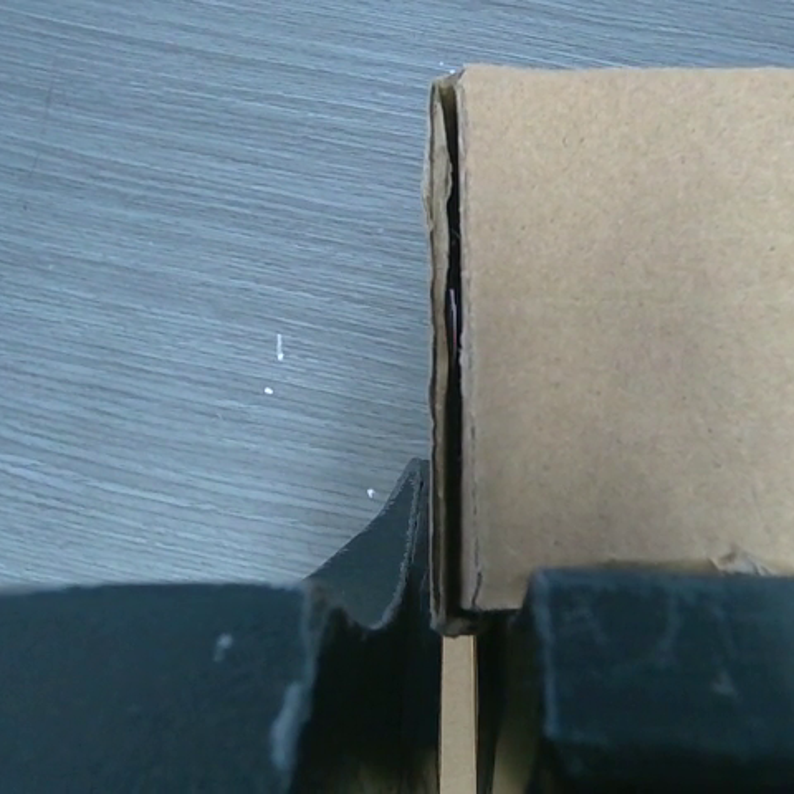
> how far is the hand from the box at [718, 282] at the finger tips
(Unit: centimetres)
9.4 centimetres
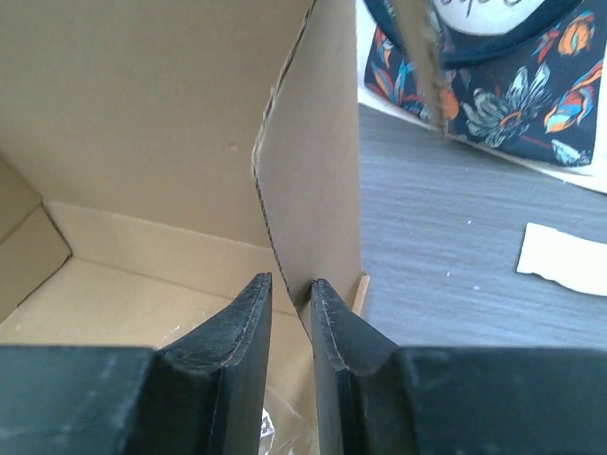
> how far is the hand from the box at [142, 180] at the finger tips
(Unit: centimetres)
11.5 centimetres
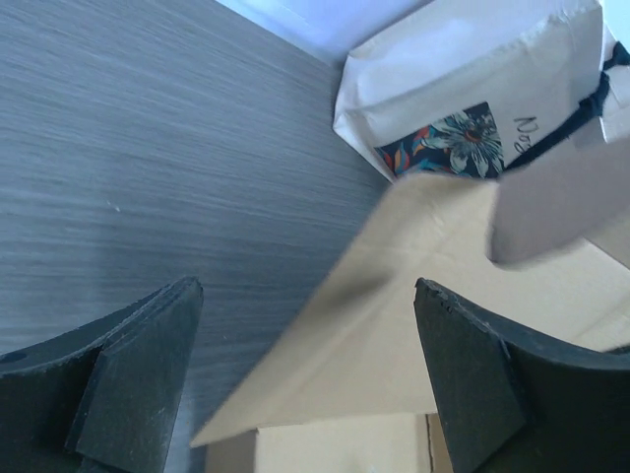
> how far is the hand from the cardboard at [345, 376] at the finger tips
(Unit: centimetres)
8.6 centimetres
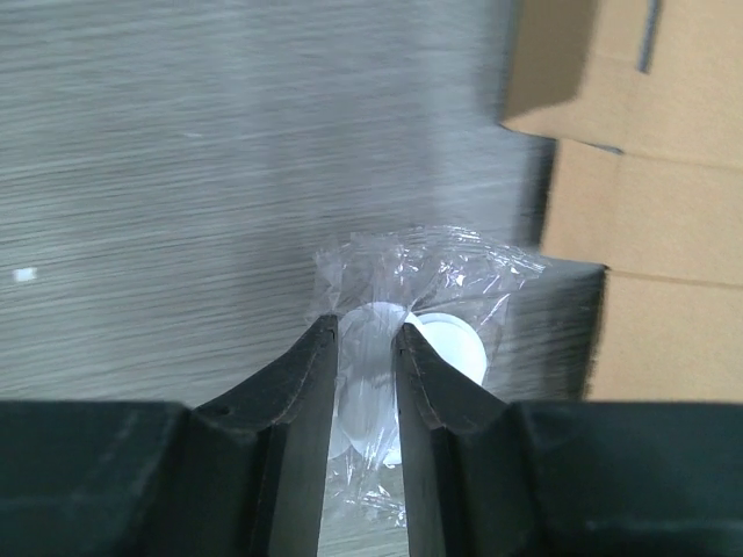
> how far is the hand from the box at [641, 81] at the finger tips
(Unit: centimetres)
14.9 centimetres
